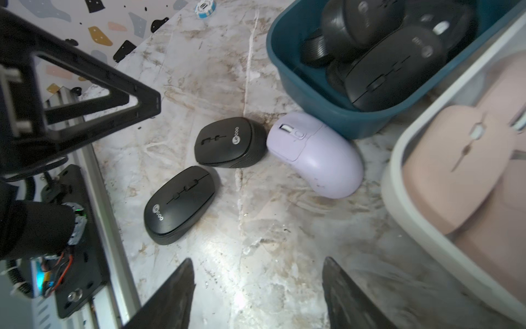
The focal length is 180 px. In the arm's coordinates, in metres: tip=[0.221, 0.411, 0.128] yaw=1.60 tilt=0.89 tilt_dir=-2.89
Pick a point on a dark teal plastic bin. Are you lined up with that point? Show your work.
Dark teal plastic bin: pixel (351, 129)
Going straight down, the gripper lands at: (286, 258)
Error right in the picture: about 0.072 m
Error up in the picture: about 0.107 m
Picture right, in the arm's axes = (cos(yaw), sin(yaw)) = (cos(1.60), sin(1.60)) = (-0.029, 1.000)
Picture up, in the arm's axes = (-sin(yaw), cos(yaw)) = (-1.000, -0.029)
Move = error right * picture right + error up * picture up = 0.072 * (-0.029, 1.000) + 0.107 * (-1.000, -0.029) = (-0.109, 0.069) m
New position = tip + move = (0.221, 0.411) + (-0.109, 0.069) = (0.112, 0.480) m
Length of the move = sqrt((-0.109)^2 + 0.069^2) = 0.129 m
Lined up (within 0.02 m)? 0.129 >= 0.02, so no
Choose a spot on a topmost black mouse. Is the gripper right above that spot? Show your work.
Topmost black mouse: pixel (231, 143)
Going straight down, the gripper lands at: (286, 258)
Error right in the picture: about -0.055 m
Error up in the picture: about 0.114 m
Picture right, in the arm's axes = (cos(yaw), sin(yaw)) = (cos(1.60), sin(1.60)) = (-0.029, 1.000)
Picture up, in the arm's axes = (-sin(yaw), cos(yaw)) = (-1.000, -0.029)
Move = error right * picture right + error up * picture up = -0.055 * (-0.029, 1.000) + 0.114 * (-1.000, -0.029) = (-0.112, -0.058) m
New position = tip + move = (0.221, 0.411) + (-0.112, -0.058) = (0.109, 0.353) m
Length of the move = sqrt((-0.112)^2 + (-0.058)^2) = 0.126 m
Lined up (within 0.02 m)? 0.126 >= 0.02, so no
